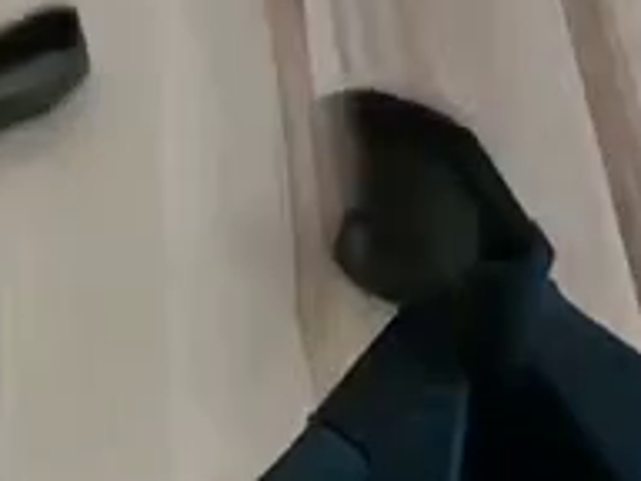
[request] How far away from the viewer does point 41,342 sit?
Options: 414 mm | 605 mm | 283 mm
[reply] 283 mm
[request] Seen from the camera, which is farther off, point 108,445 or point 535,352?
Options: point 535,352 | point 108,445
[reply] point 108,445
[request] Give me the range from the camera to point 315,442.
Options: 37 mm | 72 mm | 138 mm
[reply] 72 mm
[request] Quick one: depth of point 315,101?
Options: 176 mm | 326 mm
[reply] 326 mm
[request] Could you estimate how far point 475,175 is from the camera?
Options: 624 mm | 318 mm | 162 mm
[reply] 318 mm
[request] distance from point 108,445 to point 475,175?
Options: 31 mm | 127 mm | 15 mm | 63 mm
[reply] 127 mm
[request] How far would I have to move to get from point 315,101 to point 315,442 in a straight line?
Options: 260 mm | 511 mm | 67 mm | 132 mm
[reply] 260 mm
